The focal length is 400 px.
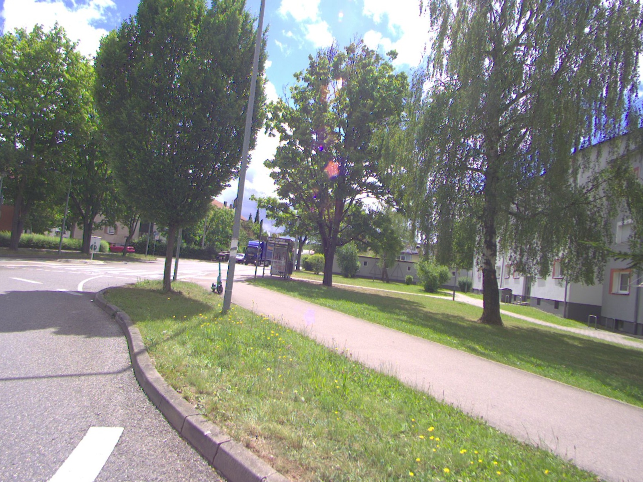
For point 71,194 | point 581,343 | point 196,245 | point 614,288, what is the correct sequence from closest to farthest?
point 581,343 → point 614,288 → point 71,194 → point 196,245

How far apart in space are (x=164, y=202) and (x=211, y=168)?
1601 millimetres

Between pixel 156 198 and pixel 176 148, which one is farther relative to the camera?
pixel 156 198

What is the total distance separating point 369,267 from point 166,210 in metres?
48.4

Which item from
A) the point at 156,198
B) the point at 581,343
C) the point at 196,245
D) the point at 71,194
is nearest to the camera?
the point at 156,198

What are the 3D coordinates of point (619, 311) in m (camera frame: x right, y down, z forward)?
(16.75, 3.81, 22.98)

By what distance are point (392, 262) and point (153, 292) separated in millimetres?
40551

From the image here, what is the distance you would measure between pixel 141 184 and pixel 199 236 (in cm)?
6272

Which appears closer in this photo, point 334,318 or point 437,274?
point 334,318

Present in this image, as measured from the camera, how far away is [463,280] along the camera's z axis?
52.0 meters

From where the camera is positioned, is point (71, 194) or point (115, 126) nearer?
point (115, 126)

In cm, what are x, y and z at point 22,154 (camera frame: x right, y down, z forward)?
(-1959, -549, 2533)

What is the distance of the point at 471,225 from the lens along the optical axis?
49.8 feet

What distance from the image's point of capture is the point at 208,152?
34.8ft

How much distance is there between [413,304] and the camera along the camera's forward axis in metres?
21.0

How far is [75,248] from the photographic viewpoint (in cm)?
3995

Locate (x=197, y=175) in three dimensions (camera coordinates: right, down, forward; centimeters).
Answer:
(-339, -172, 1070)

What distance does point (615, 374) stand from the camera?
25.5ft

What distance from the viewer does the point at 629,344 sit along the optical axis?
53.2ft

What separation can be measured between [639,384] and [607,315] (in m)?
20.4

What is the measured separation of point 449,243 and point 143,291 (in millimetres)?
10995

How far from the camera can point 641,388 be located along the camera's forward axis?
6.74 m

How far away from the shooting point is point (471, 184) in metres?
14.9
